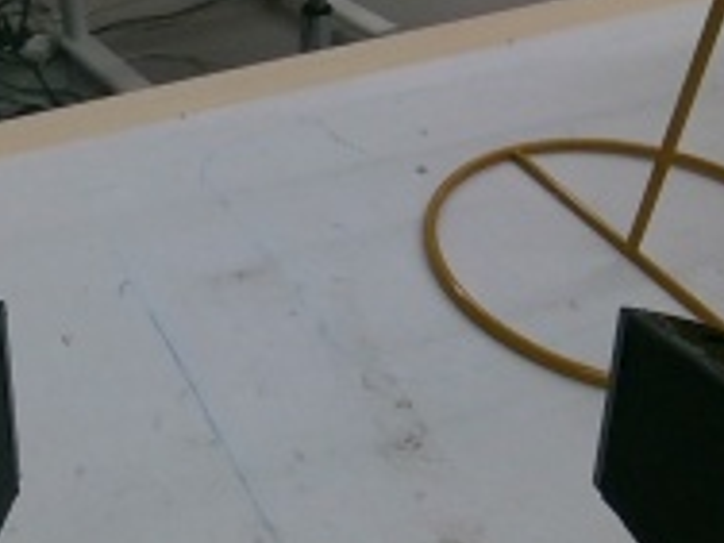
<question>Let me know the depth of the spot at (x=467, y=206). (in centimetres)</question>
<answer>Approx. 37.5 centimetres.</answer>
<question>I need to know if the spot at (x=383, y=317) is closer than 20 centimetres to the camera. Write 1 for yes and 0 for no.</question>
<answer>0</answer>
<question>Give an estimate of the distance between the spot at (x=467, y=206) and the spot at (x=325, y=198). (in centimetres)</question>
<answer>Approx. 6.1 centimetres.</answer>
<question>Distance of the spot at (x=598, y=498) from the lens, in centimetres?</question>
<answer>Approx. 26.1 centimetres.</answer>
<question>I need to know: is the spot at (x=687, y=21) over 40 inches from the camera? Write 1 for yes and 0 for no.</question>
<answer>0</answer>
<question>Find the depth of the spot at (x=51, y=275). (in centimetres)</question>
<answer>Approx. 32.0 centimetres.</answer>
